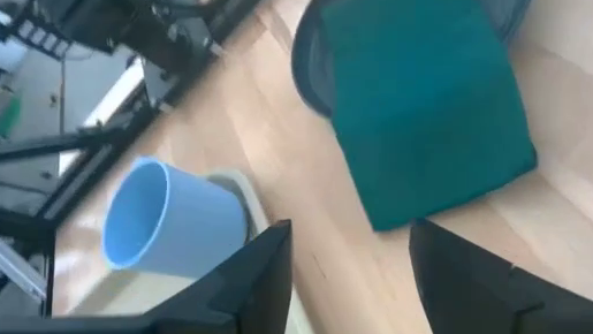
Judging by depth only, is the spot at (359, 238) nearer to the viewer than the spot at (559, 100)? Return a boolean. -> False
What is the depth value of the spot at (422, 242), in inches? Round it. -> 4
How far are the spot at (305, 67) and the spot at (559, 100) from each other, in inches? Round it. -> 8
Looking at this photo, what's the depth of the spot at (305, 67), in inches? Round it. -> 13
